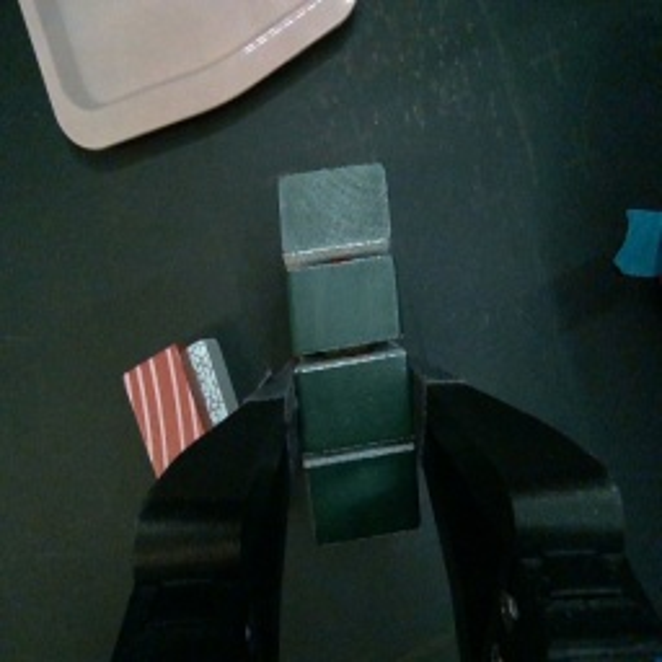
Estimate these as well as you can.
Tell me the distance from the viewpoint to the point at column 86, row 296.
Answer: 16.9 cm
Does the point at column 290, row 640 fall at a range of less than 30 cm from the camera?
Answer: yes
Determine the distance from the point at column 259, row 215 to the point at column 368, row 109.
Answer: 5.7 cm
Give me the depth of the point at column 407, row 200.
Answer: 17.4 cm
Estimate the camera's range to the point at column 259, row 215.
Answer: 17.2 cm
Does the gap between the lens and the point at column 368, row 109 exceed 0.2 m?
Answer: no
